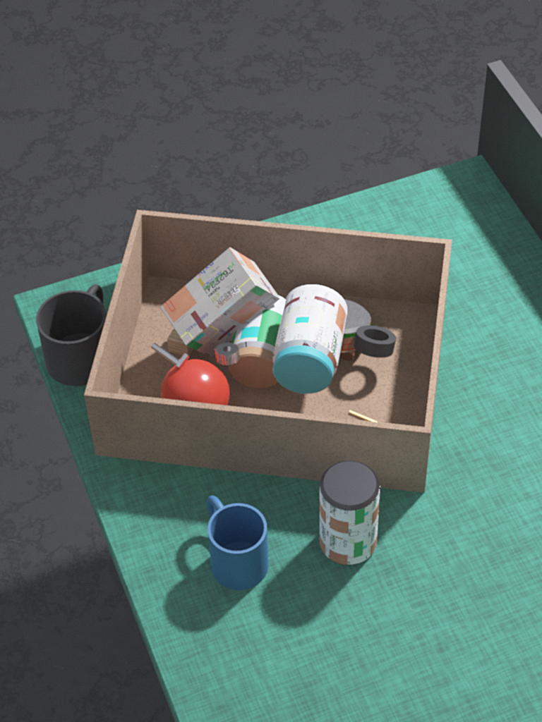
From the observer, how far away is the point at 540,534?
71.12 inches

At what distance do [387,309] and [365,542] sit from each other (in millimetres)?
383

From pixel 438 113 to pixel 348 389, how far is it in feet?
4.77

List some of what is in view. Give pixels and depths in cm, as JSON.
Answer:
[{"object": "mug", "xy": [237, 536], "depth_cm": 179.7}, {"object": "can", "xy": [348, 512], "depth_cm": 169.6}]

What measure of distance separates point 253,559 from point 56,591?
35.86 inches

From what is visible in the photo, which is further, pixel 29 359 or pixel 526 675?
pixel 29 359

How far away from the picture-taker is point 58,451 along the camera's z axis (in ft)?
8.98

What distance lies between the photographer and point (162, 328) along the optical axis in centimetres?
201.1

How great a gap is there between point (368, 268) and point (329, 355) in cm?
21.4

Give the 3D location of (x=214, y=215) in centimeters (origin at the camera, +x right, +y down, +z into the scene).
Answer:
(-11.3, -28.9, 308.9)

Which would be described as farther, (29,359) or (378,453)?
(29,359)

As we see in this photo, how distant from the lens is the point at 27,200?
123.08 inches

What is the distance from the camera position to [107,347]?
6.107 feet

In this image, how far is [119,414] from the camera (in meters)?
1.82

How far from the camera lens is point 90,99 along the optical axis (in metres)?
3.31

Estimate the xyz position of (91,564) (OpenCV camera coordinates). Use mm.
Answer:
(-299, 339, 2590)

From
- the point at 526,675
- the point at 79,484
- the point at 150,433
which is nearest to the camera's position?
the point at 526,675

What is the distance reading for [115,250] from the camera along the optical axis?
303.5 centimetres
